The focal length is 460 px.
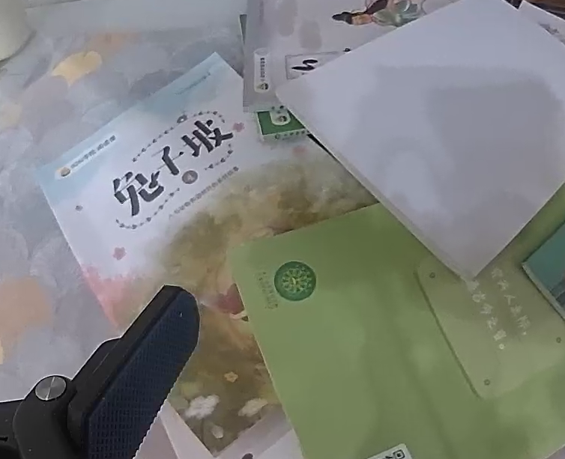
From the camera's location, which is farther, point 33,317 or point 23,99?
point 23,99

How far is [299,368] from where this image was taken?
0.239 m

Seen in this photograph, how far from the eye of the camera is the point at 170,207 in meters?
0.304

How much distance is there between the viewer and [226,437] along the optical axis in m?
0.236

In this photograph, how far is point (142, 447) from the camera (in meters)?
0.253

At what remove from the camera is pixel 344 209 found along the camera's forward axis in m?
0.283

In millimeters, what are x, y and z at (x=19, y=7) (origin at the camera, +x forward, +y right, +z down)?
(394, -299, -214)

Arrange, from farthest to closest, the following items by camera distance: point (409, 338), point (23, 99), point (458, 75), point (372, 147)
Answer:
point (23, 99)
point (458, 75)
point (372, 147)
point (409, 338)

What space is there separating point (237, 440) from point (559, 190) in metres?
0.261

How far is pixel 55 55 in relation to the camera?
424mm

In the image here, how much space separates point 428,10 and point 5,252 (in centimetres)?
41.9

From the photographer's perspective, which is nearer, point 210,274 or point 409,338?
point 409,338

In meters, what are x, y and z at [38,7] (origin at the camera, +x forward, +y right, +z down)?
(0.464, -0.320, -0.251)

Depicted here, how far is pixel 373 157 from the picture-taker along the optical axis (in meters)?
0.269

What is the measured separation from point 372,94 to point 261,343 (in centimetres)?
17.8

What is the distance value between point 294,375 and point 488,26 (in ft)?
1.037

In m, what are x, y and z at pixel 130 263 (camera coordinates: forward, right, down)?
(0.288, -0.099, 0.024)

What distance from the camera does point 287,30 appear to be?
36.5 centimetres

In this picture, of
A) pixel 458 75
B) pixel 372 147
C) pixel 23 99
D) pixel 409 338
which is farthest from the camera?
pixel 23 99

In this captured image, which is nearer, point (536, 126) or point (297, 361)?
point (297, 361)

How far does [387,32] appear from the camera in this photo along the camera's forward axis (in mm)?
333

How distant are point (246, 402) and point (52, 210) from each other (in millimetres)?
209
